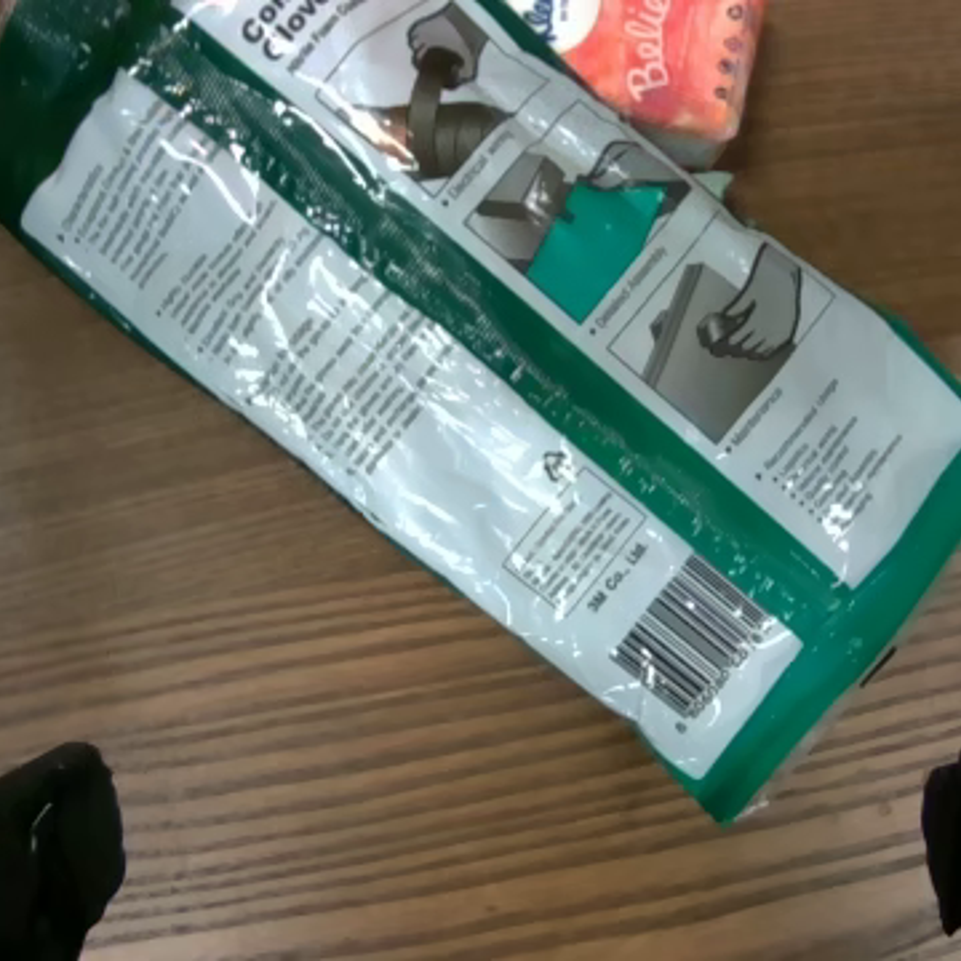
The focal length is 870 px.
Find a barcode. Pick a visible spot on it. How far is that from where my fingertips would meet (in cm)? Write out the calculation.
Where the fingertips would meet: pixel (528, 789), depth ≈ 9.5 cm
Barcode: pixel (698, 631), depth ≈ 23.1 cm
Ahead = object depth - fingertip depth = 23.1 - 9.5 = 13.6 cm
Right of the fingertips ≈ 4.4 cm
Down from the fingertips ≈ 0.6 cm
Distance = sqrt(ahead^2 + right^2 + down^2) = sqrt(13.6^2 + 4.4^2 + 0.6^2) = 14.3 cm
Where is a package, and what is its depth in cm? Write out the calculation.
Pixel: (674, 452)
Edge pixels: (326, 480), (621, 121)
Size in pixels = sqrt((621 - 326)^2 + (480 - 121)^2) = 465 px
Actual size ≈ 12.1 cm
Depth = focal length * actual size / size in pixels = 870 * 12.1 / 465 = 22.6 cm
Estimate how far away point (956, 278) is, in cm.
28.5
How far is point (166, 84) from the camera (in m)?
0.213
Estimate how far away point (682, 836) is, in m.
0.262
